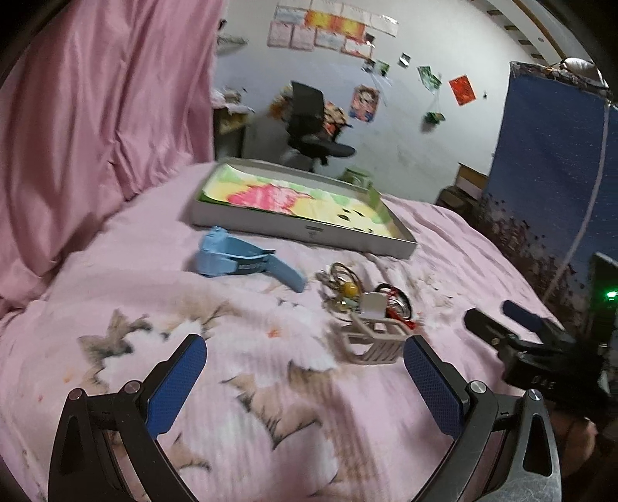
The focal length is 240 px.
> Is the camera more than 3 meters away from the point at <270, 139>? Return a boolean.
False
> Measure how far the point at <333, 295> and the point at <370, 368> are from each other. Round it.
Approx. 0.10 meters.
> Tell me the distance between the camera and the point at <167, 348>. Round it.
Approx. 0.13 meters.
